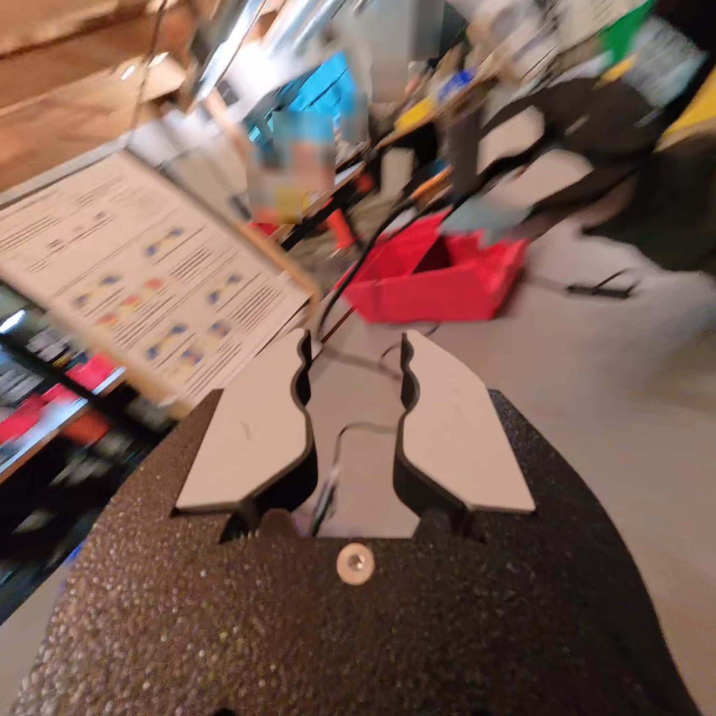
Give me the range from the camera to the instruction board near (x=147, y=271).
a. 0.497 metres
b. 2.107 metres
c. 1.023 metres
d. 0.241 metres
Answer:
a
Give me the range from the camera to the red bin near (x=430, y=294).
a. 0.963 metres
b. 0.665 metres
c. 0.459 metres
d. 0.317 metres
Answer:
c
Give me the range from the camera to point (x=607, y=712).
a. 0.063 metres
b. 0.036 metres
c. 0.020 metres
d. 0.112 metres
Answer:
b
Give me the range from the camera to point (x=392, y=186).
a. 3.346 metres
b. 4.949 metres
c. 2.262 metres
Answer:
a
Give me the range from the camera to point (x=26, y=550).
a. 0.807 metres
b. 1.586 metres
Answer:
b
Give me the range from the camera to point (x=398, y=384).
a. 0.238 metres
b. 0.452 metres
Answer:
b
